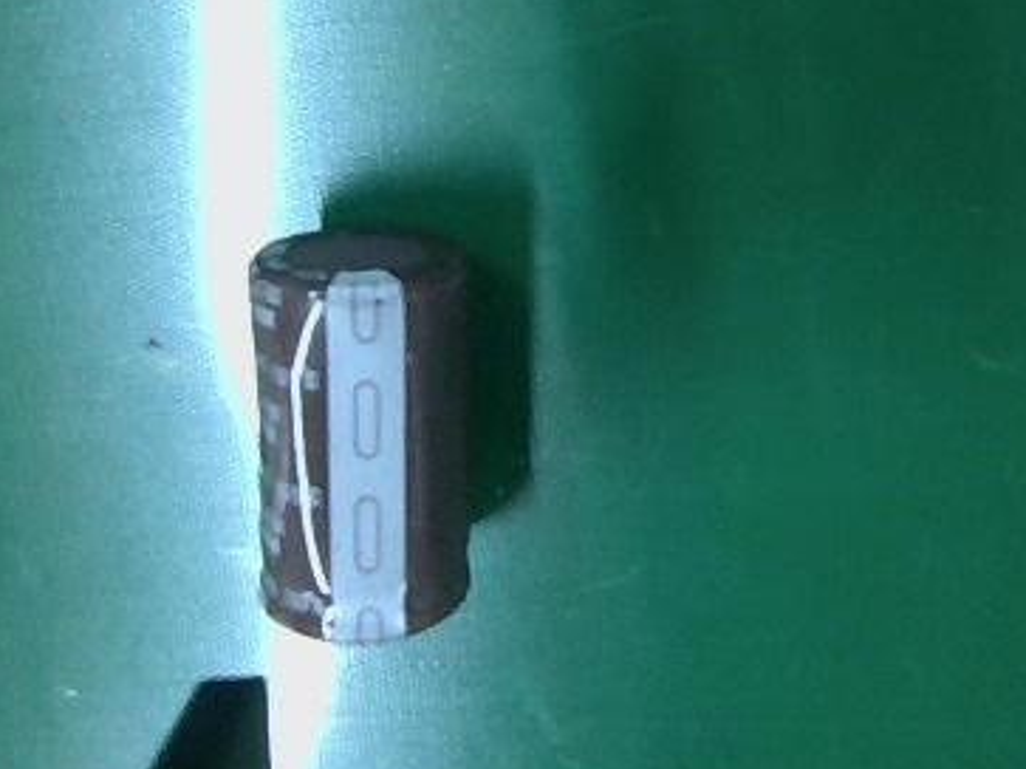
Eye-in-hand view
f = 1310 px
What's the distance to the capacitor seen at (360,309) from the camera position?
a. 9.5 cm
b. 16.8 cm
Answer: b
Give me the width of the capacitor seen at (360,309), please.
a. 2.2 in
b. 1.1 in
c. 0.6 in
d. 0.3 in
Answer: b
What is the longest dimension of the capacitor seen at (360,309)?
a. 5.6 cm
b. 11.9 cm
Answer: a
